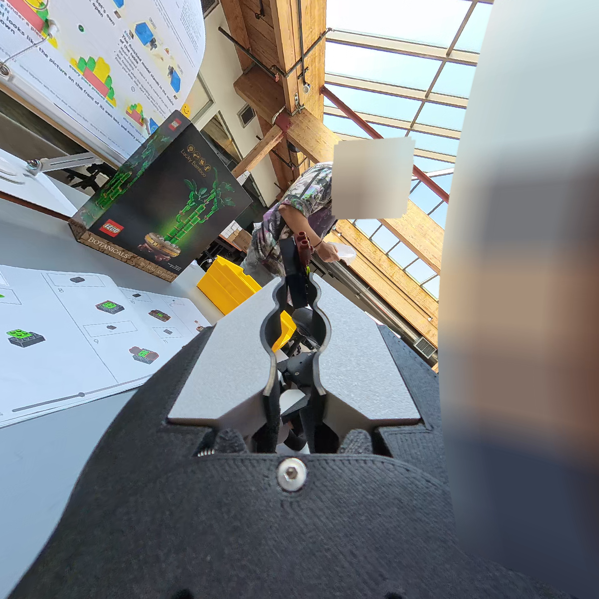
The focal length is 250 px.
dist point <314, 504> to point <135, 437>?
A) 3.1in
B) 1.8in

B

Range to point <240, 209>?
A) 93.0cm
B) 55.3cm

B

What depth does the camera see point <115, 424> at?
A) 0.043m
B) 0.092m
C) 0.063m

C

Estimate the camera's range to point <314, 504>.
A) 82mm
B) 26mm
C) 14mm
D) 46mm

D

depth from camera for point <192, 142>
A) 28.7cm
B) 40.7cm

B

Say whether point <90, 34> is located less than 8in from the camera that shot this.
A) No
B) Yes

A

